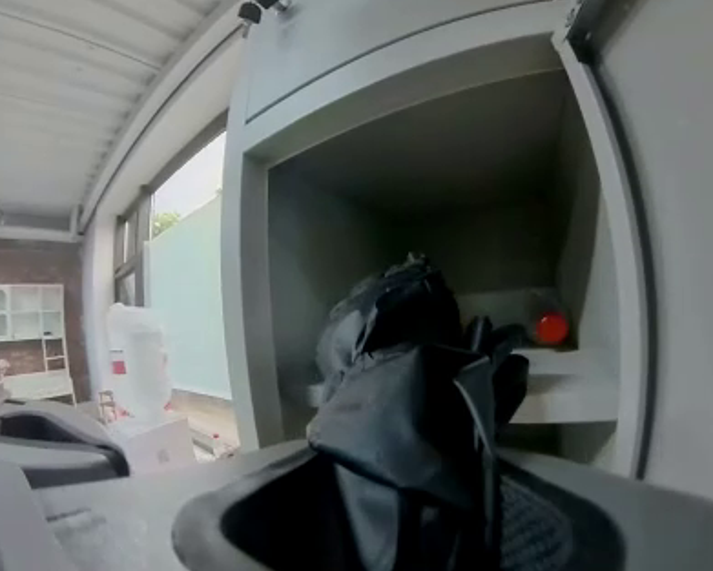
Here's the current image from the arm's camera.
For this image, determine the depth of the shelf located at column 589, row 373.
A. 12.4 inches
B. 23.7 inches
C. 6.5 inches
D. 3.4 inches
C
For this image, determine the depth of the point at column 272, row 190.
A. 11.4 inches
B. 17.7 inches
A
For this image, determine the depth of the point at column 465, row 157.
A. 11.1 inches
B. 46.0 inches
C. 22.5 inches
A
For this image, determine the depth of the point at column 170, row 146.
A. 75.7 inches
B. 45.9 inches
A
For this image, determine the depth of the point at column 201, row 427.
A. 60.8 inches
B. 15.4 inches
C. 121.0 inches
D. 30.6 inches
A
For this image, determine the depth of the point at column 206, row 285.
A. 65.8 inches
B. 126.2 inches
A
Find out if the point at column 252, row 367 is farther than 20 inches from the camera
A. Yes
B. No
B
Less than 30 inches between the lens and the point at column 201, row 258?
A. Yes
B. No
B
